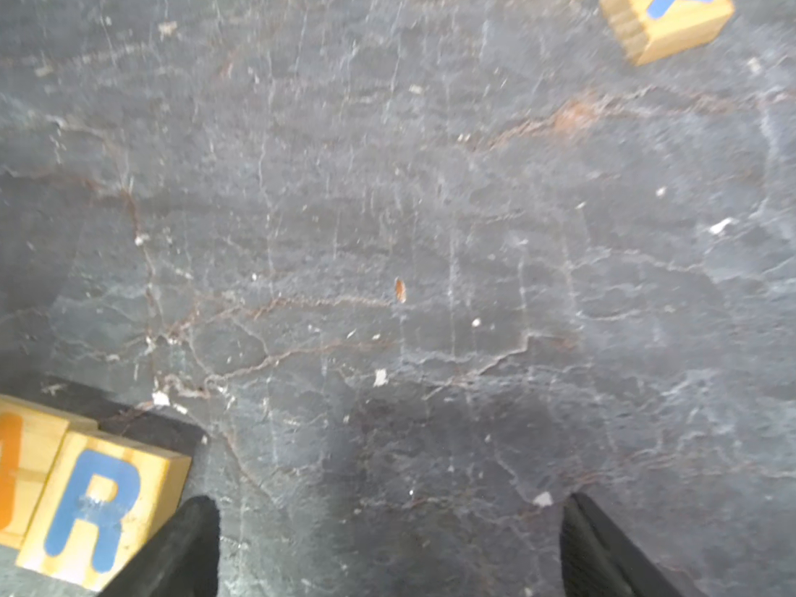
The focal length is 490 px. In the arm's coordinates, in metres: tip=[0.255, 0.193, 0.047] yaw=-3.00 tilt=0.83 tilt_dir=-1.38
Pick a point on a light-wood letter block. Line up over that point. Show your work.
Light-wood letter block: pixel (114, 486)
Spot straight below the gripper: (400, 514)
Offset right in the picture ≈ -0.073 m
Offset up in the picture ≈ 0.006 m
Picture right, in the arm's axes = (cos(yaw), sin(yaw)) = (cos(-3.00), sin(-3.00)) = (-0.990, -0.141)
Picture up, in the arm's axes = (-sin(yaw), cos(yaw)) = (0.141, -0.990)
Move = offset right × picture right + offset up × picture up = -0.073 × (-0.990, -0.141) + 0.006 × (0.141, -0.990) = (0.073, 0.004) m
Target = tip + move = (0.255, 0.193) + (0.073, 0.004) = (0.328, 0.197) m
Length of the move = √(0.073² + 0.004²) = 0.073 m
Lined up to begin with (within 0.02 m)? 0.073 ≥ 0.02, so no
